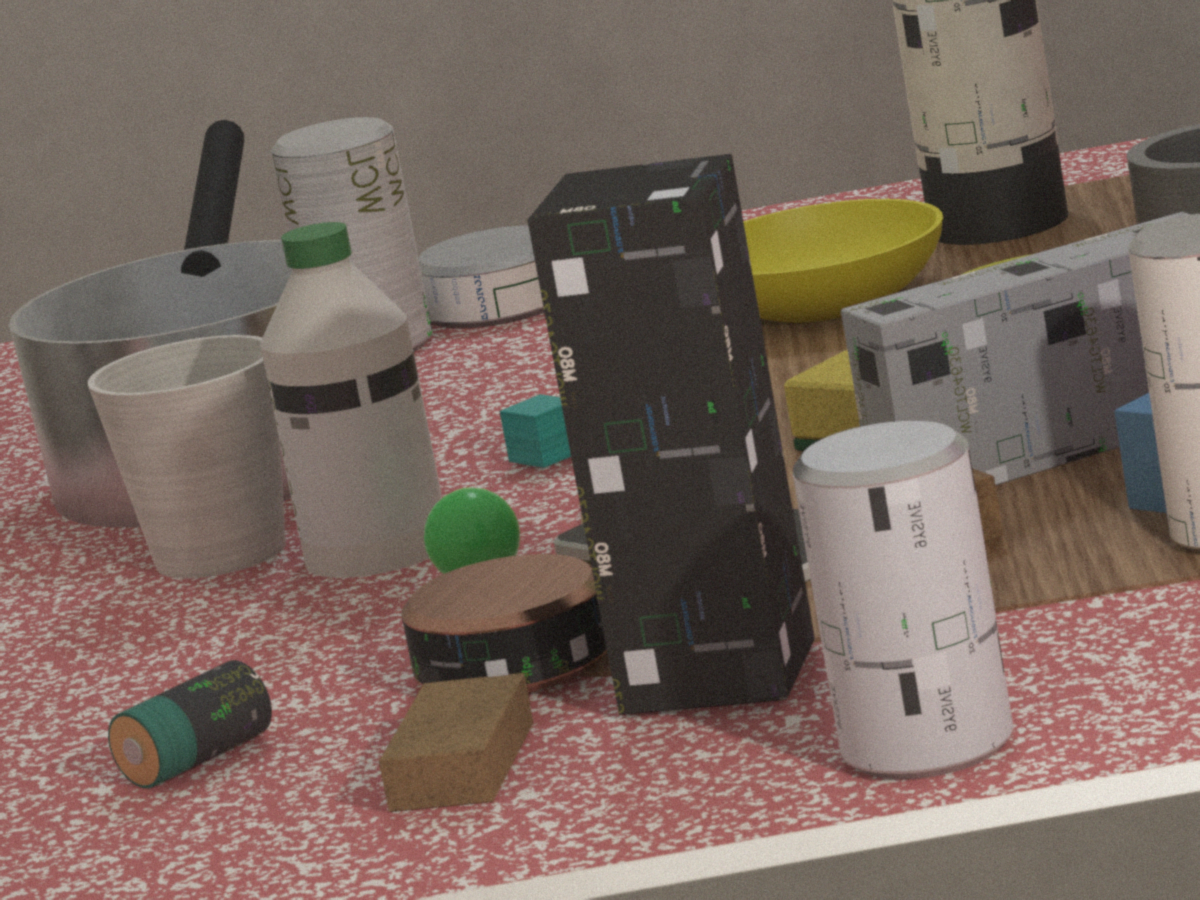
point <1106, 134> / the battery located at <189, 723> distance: 3.16 m
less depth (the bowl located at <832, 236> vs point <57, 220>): the bowl located at <832, 236>
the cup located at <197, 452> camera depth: 2.05 m
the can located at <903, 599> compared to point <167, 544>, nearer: the can located at <903, 599>
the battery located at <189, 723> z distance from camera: 1.81 m
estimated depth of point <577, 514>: 2.07 m
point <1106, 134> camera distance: 4.85 m
